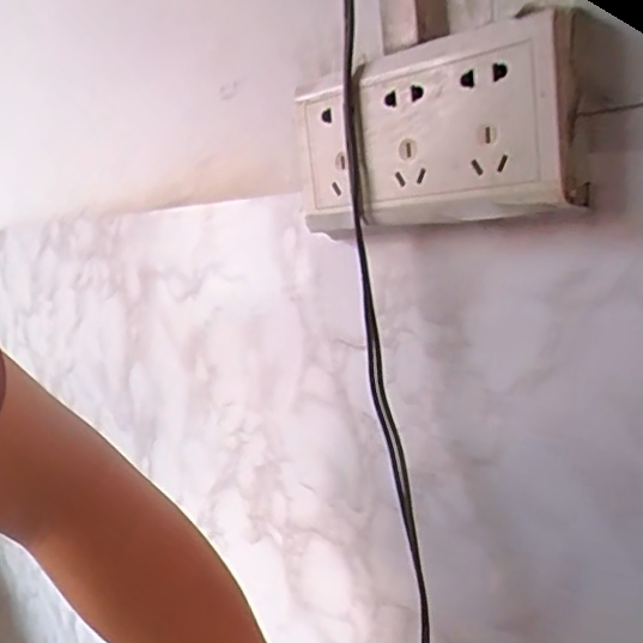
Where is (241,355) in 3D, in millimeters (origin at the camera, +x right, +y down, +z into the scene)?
(-64, 27, 534)

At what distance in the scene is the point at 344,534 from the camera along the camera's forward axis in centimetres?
48.4

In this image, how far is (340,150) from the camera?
1.288 ft

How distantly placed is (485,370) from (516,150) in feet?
0.400

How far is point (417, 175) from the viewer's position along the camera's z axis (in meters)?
0.359

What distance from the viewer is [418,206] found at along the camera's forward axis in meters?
0.365

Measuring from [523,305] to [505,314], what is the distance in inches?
0.44

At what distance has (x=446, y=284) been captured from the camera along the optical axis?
0.382m

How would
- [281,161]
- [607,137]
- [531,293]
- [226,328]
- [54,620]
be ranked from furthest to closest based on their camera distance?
[54,620], [226,328], [281,161], [531,293], [607,137]

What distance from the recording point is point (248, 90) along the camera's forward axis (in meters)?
0.456

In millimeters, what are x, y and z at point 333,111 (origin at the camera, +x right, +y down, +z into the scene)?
(7, -123, 394)

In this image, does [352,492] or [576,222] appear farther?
[352,492]

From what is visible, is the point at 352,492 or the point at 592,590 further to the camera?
the point at 352,492

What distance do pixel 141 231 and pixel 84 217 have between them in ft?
0.354

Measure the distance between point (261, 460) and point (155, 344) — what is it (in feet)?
0.523

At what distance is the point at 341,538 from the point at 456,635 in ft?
0.336

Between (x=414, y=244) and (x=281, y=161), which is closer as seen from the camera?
(x=414, y=244)

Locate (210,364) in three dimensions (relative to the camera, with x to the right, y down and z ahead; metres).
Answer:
(-0.094, 0.037, 0.568)

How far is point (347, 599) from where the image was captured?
1.626 feet

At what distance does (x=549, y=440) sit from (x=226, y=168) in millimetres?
294

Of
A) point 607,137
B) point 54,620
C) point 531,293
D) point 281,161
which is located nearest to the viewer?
point 607,137

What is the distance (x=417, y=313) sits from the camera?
0.405 m

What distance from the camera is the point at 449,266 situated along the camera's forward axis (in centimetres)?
37.7
